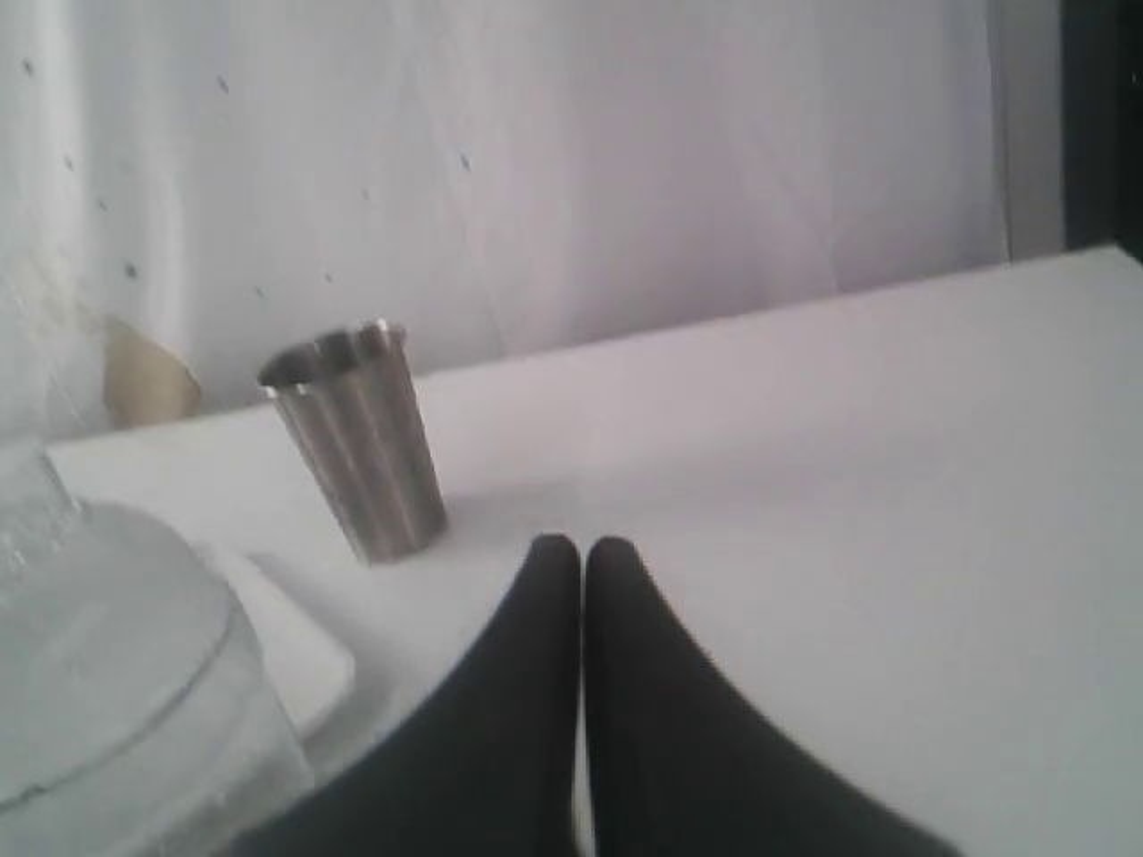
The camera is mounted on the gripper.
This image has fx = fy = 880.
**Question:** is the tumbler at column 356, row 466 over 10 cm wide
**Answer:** No.

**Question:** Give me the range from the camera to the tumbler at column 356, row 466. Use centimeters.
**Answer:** 52.7 cm.

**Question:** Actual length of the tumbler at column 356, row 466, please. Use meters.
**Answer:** 0.156 m.

